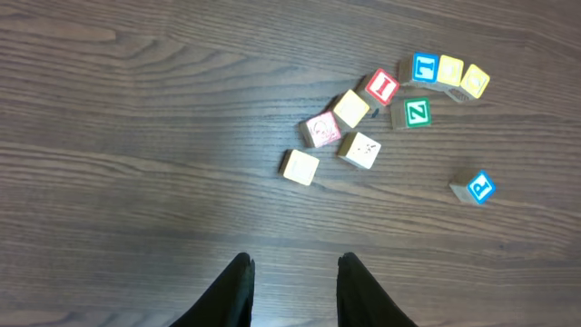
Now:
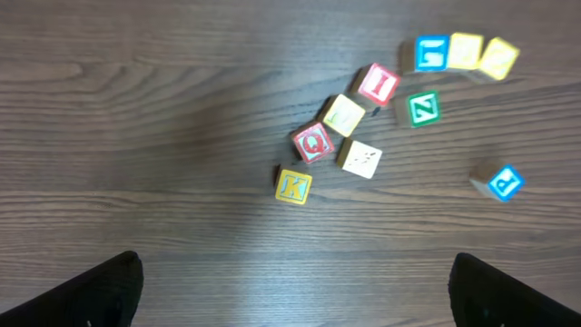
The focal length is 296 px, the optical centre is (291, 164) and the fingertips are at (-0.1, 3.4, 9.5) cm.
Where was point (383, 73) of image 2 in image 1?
[386, 77]
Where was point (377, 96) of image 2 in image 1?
[380, 96]
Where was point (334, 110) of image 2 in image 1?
[343, 102]
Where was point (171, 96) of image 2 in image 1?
[195, 74]
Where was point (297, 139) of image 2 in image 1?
[309, 123]
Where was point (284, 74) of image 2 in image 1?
[300, 71]
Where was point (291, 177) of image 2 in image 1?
[301, 158]
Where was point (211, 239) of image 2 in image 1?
[210, 217]
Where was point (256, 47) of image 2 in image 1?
[278, 43]
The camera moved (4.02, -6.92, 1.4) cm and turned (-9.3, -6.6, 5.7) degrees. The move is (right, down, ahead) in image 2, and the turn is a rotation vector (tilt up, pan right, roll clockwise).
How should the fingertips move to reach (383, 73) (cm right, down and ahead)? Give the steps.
Same point in image 1: (386, 77)
Lens distortion: small
Without the rotation = (386, 77) rotated by (9.3, 6.6, -5.7) degrees = (420, 4)
Shift in y = 4 - 73 = -69 px
Pixels from centre = 4 - 164 = -160 px
Depth = (focal length · move down - pixels from centre · move ahead) / shift = (296 · (-6.92) - (-160) · 1.4) / (-69) = (-2048.32 - (-224)) / (-69) = -1824.32 / (-69) = 26.4 cm
Right of the camera = (x - centre x) · depth / focal length = (383 - 291) · 26.4 / 296 = 8.2 cm
Down from the camera = (y - centre y) · depth / focal length = (73 - 164) · 26.4 / 296 = -8.1 cm
From the fingertips = (right, down, depth) - fingertips = (8.2, -8.1, 26.4) - (-0.1, 3.4, 9.5) = (8.3, -11.5, 16.9) cm
Would the fingertips close on that exact spot? no
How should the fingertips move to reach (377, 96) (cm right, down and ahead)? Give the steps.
Same point in image 1: (380, 96)
Lens distortion: small
Without the rotation = (380, 96) rotated by (9.3, 6.6, -5.7) degrees = (414, 27)
Shift in y = 27 - 96 = -69 px
Pixels from centre = 27 - 164 = -137 px
Depth = (focal length · move down - pixels from centre · move ahead) / shift = (296 · (-6.92) - (-137) · 1.4) / (-69) = (-2048.32 - (-191.8)) / (-69) = -1856.52 / (-69) = 26.9 cm
Right of the camera = (x - centre x) · depth / focal length = (377 - 291) · 26.9 / 296 = 7.8 cm
Down from the camera = (y - centre y) · depth / focal length = (96 - 164) · 26.9 / 296 = -6.2 cm
From the fingertips = (right, down, depth) - fingertips = (7.8, -6.2, 26.9) - (-0.1, 3.4, 9.5) = (7.9, -9.6, 17.4) cm
Would the fingertips close on that exact spot? no
